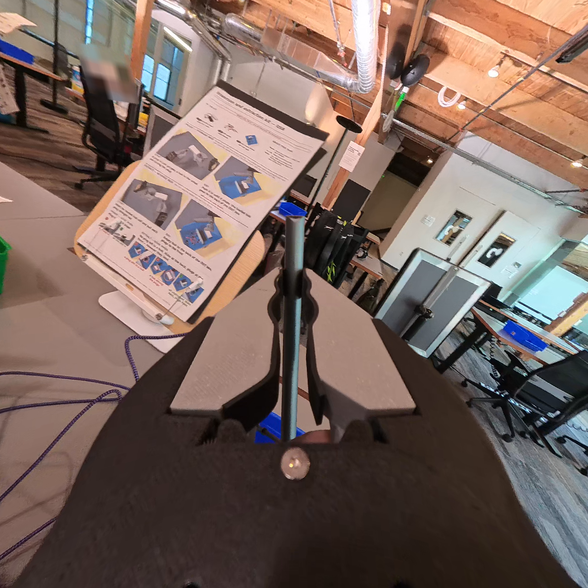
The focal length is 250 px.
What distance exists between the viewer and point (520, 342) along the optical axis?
90.17 inches

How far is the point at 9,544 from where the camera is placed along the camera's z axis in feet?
0.808

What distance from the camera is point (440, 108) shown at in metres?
4.829

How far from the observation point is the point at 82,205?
90.02 inches

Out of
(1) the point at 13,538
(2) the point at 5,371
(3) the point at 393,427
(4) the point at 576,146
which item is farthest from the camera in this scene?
(4) the point at 576,146

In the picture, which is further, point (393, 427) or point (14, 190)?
point (14, 190)

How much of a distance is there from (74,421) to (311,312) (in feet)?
1.418

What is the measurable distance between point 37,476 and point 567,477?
3617 millimetres

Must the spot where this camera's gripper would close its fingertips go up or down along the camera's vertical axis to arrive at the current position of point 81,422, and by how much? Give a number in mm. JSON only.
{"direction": "down", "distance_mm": 198}

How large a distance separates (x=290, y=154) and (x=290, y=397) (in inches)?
18.93

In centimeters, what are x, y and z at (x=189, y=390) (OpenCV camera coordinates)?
(-2.9, 2.7, 6.8)

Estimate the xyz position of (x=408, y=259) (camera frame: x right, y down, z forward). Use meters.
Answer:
(0.335, -0.101, 0.719)

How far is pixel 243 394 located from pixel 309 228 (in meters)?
1.838

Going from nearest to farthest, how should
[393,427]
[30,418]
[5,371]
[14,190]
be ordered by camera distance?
[393,427] → [30,418] → [5,371] → [14,190]

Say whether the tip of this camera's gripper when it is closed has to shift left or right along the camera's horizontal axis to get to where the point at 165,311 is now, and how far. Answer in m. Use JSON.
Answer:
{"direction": "left", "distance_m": 0.224}

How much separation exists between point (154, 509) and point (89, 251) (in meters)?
0.574

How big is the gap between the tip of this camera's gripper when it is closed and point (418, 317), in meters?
0.709

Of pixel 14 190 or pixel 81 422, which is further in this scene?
pixel 14 190

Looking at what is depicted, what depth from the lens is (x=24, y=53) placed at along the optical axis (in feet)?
9.663

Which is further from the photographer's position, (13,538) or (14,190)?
(14,190)

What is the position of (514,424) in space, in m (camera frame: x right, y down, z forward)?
(2.239, 1.332, 2.510)

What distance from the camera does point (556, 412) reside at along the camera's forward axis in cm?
221.2

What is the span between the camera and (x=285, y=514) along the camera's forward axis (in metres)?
0.043

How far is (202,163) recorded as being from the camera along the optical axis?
485mm

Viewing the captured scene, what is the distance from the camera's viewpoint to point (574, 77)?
2.639 meters

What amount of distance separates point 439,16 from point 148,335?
4366 millimetres

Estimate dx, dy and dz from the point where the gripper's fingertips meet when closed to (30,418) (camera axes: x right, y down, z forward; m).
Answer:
(-0.353, 0.181, 0.178)
